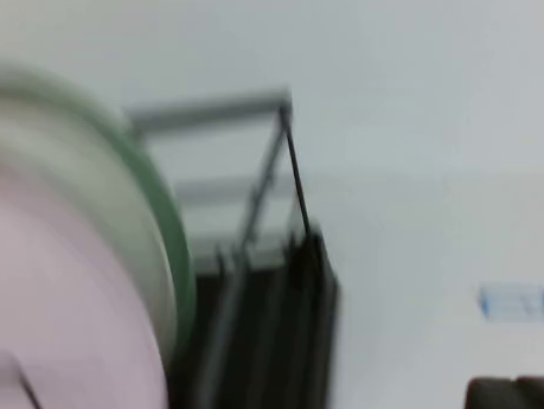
[request] Are the camera and the spot at (370,120) more than 30in apart? Return a boolean.
[reply] False
[request] Please report the distance between the lens and the spot at (456,24). Give it in inches.
[reply] Around 22.1in.
[request] Which is farther out, the spot at (390,57) or the spot at (83,344)?
[reply] The spot at (390,57).
[request] Is the camera closer to the spot at (56,283) than to the spot at (199,108)? Return a boolean.
[reply] True
[request] Judging from the image, how far is the spot at (456,24) from the spot at (454,165) (inches)?
[reply] Around 4.6in.
